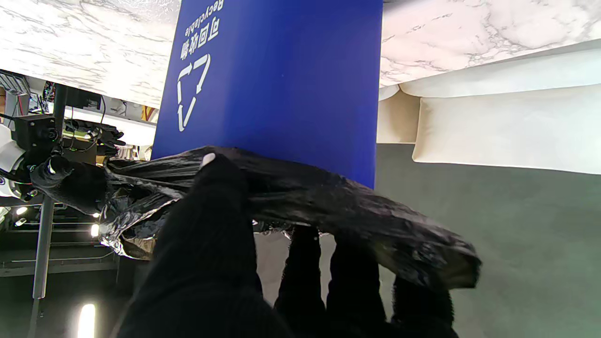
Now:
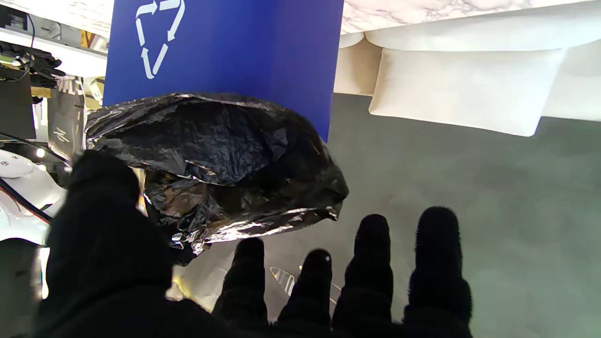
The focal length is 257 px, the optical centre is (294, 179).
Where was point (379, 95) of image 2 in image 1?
[422, 142]
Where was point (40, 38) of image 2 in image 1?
[108, 115]
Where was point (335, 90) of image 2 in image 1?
[374, 141]
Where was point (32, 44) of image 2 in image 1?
[101, 120]
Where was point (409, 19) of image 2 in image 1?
[450, 67]
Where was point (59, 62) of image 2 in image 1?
[121, 134]
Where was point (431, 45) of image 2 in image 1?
[474, 89]
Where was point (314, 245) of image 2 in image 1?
hidden
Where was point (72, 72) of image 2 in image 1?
[131, 142]
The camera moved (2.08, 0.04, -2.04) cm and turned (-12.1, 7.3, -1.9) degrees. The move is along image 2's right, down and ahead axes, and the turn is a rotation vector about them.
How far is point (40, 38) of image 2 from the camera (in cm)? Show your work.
Same point in image 1: (108, 115)
Lens distortion: too large to triangulate
Estimated depth ~ 106.3 cm
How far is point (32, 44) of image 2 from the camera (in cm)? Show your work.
Same point in image 1: (101, 120)
Lens distortion: too large to triangulate
Estimated depth ~ 107.4 cm
